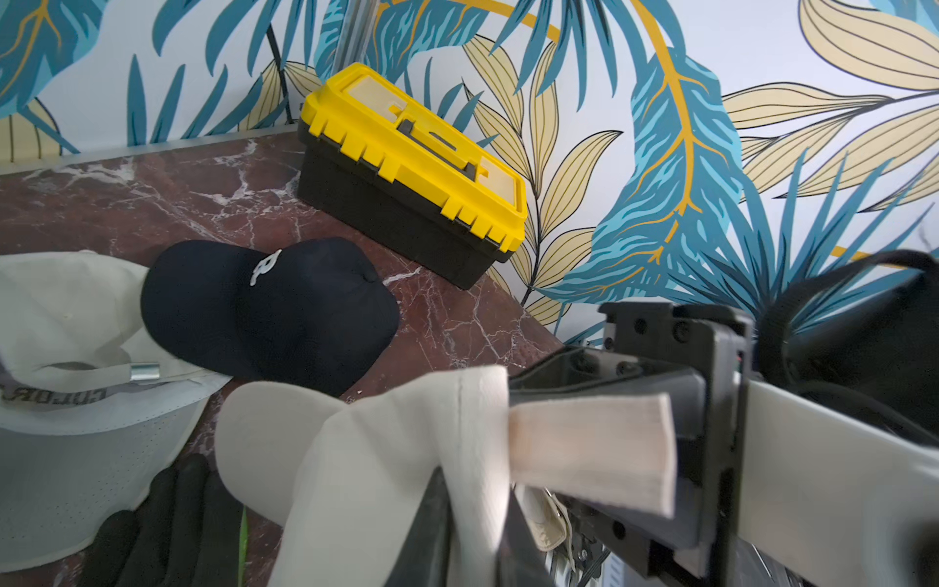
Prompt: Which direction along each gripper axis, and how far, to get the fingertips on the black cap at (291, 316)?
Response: The hand-frame displacement from the fingertips to the black cap at (291, 316) is 17.1 cm left, 7.5 cm down and 21.1 cm forward.

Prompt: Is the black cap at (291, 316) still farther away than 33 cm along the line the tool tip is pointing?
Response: No.

